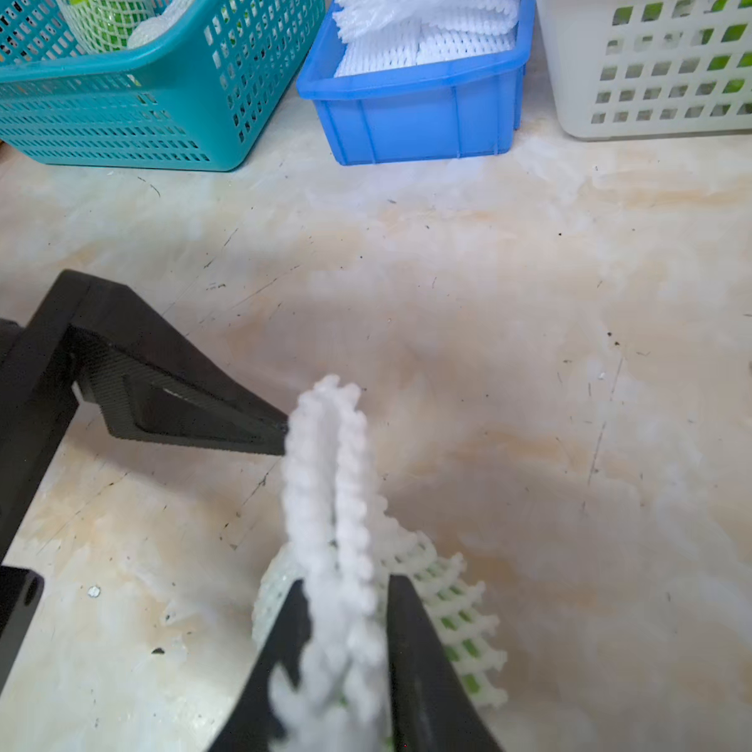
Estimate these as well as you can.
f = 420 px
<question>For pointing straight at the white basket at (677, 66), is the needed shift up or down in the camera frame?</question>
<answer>up</answer>
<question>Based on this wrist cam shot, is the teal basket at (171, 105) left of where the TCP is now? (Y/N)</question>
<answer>Y</answer>
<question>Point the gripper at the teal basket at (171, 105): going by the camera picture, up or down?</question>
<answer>up</answer>
